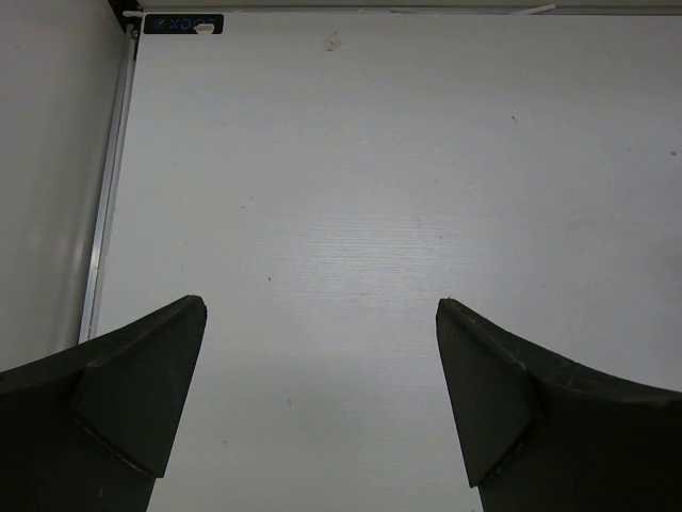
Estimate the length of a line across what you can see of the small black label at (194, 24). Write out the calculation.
Real size ≈ 11.1 cm
Edges: (144, 24), (223, 24)
Apparent size = 223 - 144 = 79 px
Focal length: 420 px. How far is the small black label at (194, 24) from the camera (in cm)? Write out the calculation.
Depth = focal length * real size / apparent size = 420 * 11.1 / 79 = 59.0 cm
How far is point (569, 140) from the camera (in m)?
0.534
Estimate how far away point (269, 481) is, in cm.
43.2
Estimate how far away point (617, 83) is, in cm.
55.6
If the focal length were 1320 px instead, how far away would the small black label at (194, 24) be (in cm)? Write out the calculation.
Depth = focal length * real size / apparent size = 1320 * 11.1 / 79 = 185.5 cm
